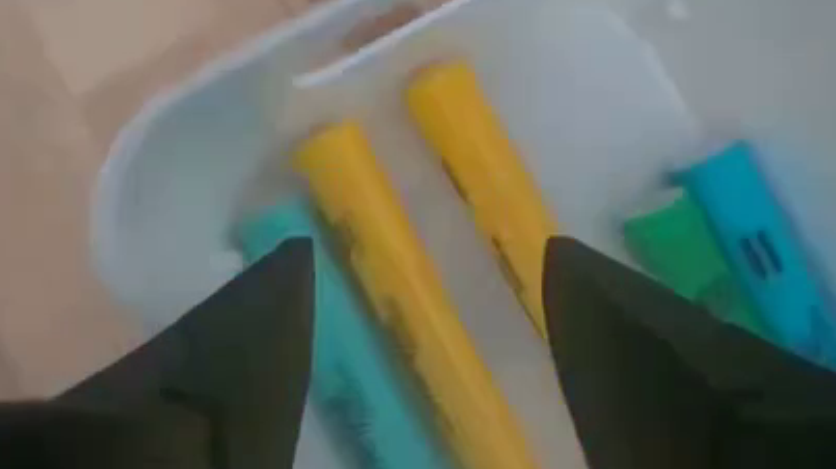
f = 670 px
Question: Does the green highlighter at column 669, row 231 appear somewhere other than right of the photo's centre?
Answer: no

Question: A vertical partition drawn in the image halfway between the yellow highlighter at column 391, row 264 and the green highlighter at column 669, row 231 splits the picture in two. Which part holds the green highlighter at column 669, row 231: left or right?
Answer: right

